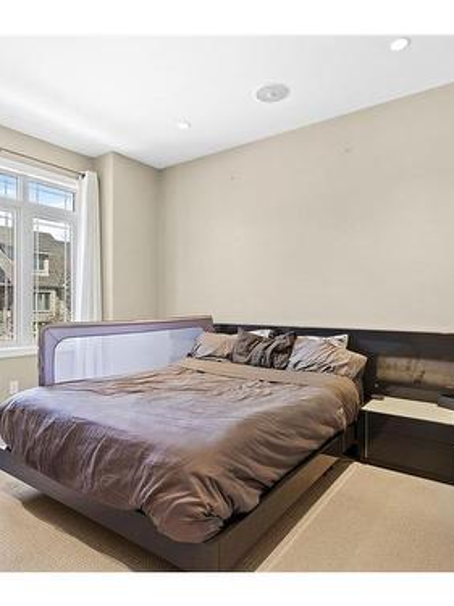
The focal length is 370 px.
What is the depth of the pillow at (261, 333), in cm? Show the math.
Edges: (247, 332), (272, 332)
Actual size ≈ 23.0 cm
Apparent size = 272 − 247 = 25 px
Depth = focal length × actual size ÷ apparent size = 370 × 23.0 ÷ 25 = 340.4 cm
